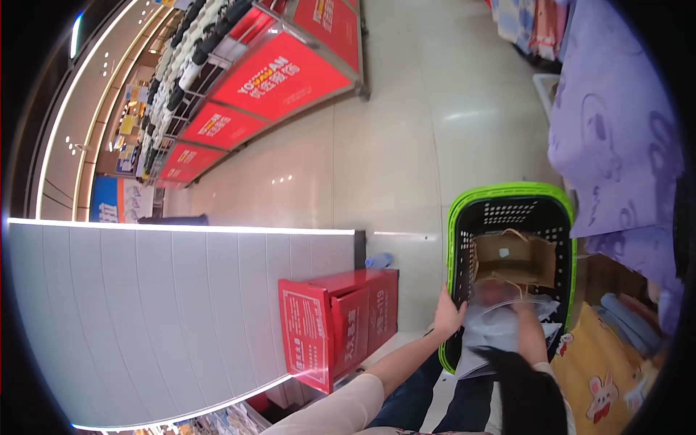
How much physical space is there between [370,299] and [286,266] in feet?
1.078

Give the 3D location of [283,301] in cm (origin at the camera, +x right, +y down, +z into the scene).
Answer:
(-21.6, 24.1, 66.0)

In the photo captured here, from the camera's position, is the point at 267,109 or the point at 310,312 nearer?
the point at 310,312

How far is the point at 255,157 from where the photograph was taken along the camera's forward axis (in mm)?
1795

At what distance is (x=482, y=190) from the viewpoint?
1.643ft

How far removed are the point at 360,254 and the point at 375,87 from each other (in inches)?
39.41

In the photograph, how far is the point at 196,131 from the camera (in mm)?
1382

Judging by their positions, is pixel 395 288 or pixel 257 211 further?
pixel 257 211

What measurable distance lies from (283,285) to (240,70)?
1.082m

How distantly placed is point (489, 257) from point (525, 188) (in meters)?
0.429

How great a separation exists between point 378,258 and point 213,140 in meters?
1.749

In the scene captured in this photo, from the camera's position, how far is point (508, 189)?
44.0 cm

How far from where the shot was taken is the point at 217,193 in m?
2.262

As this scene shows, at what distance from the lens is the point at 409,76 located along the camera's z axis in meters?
1.094

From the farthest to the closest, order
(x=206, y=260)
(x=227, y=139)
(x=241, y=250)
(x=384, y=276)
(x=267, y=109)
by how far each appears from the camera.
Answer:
(x=227, y=139) → (x=267, y=109) → (x=384, y=276) → (x=241, y=250) → (x=206, y=260)

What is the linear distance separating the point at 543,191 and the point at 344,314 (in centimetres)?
64.7

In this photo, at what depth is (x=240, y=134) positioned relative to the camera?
5.183 feet

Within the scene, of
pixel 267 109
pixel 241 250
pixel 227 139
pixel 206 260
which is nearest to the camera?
pixel 206 260

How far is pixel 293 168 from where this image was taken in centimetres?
148.7

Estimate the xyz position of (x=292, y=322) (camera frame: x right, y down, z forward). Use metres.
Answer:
(-0.186, 0.306, 0.647)

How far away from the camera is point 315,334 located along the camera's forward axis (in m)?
0.606

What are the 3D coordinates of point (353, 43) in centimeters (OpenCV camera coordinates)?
(1.8, -108.8, 99.6)
